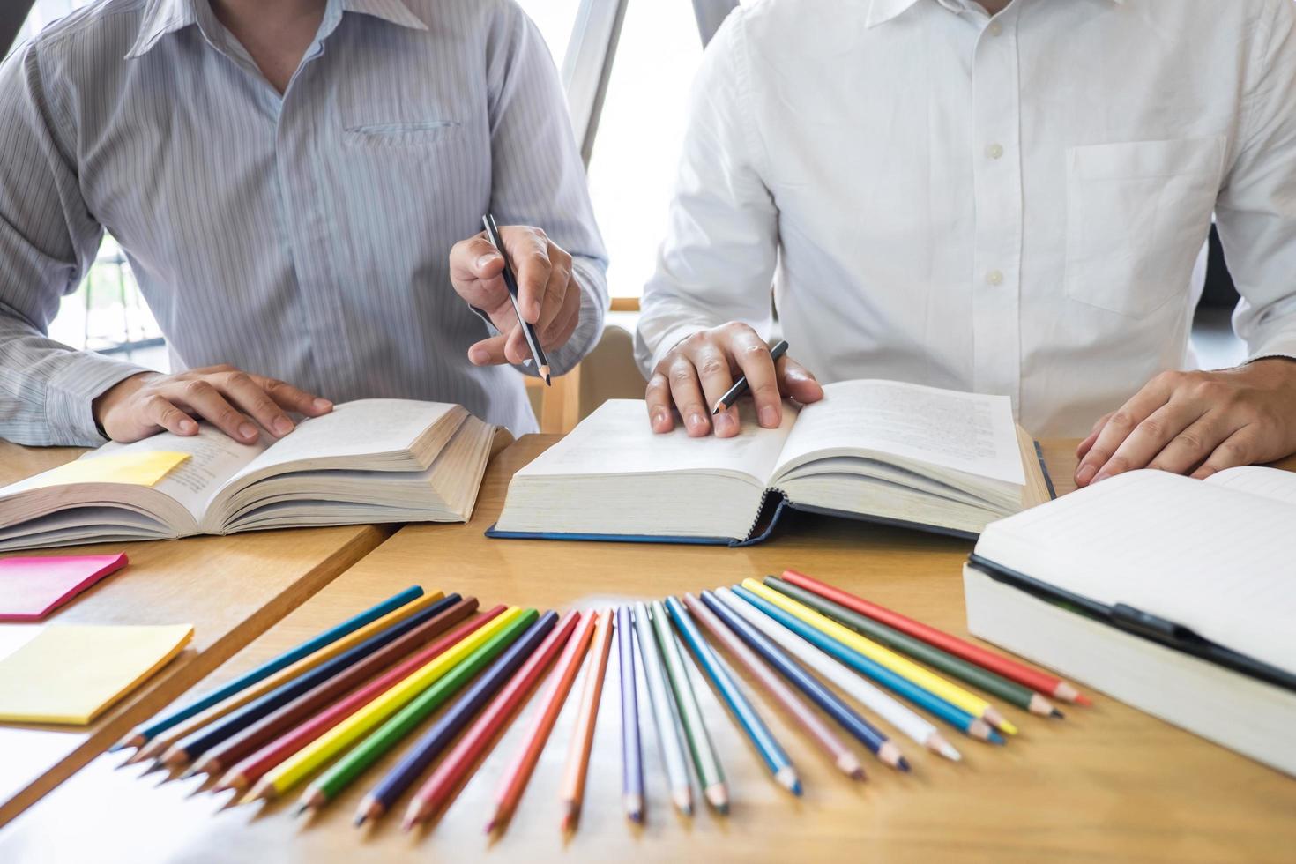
Compared to the yellow colored pencil located at (280, 679), how much farther from the lens is the point at (621, 538), in centimeters? Roughly is fine.
Roughly 18 cm.
Say the depth of the colored pencil located at (943, 640). [centimeters] Roughly is fine.
Roughly 58 cm.
Could you tell me how far apart the yellow colored pencil located at (280, 679) and the point at (1096, 633) really are, in centimeters? Roughly is fine.
Roughly 34 cm.
nearer the camera? the point at (717, 364) or the point at (1096, 633)
The point at (1096, 633).
From this vantage point, how far off is the blue colored pencil located at (269, 668), in centimeters? Roughly is fine.
Roughly 59 cm.
Give me the direct distance from the colored pencil located at (943, 640) to the blue colored pencil located at (269, 668). [centimeters] Roughly is fine.
Roughly 29 cm.
